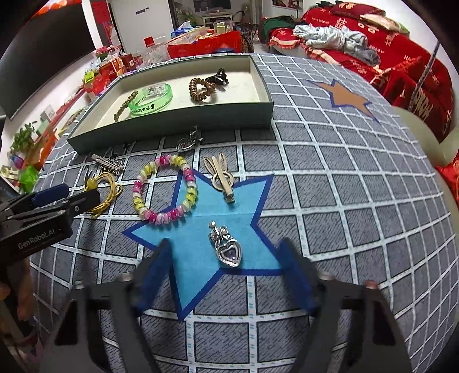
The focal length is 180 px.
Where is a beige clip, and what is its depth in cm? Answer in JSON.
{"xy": [219, 169], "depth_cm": 15.9}
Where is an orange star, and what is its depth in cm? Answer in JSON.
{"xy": [341, 96], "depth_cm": 23.6}
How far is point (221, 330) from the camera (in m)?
0.095
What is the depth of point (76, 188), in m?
0.170
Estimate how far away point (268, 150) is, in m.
0.170
